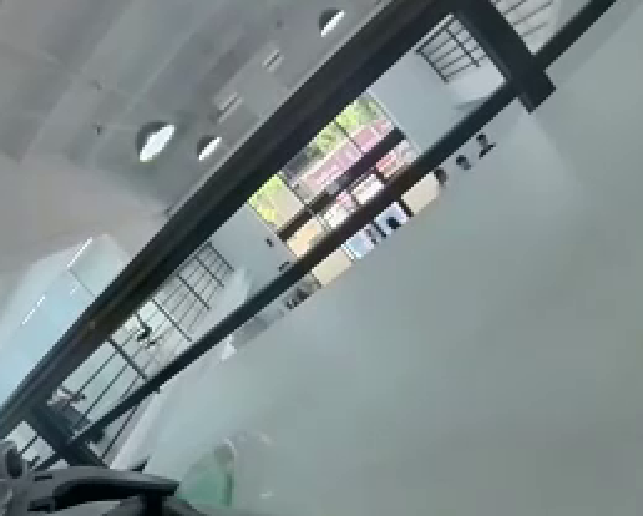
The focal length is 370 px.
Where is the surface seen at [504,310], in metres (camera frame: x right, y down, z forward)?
(0.143, 0.036, 0.305)

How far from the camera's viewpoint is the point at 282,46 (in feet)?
22.077

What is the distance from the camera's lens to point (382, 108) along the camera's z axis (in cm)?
825.0

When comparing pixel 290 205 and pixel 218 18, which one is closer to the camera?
pixel 218 18

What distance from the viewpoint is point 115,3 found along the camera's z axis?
3.675 meters

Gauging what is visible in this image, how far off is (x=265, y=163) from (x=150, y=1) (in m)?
4.977

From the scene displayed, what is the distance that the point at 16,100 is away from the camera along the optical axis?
3.292 metres

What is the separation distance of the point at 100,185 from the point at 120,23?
2.638m

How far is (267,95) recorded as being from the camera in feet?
23.147

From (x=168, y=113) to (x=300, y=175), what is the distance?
10.208ft

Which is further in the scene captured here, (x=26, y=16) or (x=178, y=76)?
(x=178, y=76)

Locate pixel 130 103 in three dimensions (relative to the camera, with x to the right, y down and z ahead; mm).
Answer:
(-2736, -2529, 5254)

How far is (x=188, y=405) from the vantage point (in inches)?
23.12

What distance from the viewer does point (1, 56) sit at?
9.010 ft

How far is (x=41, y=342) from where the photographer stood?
5057 millimetres

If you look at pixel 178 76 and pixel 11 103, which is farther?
pixel 178 76

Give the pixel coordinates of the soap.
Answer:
[218, 487]

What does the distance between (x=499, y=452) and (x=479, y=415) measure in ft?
0.112
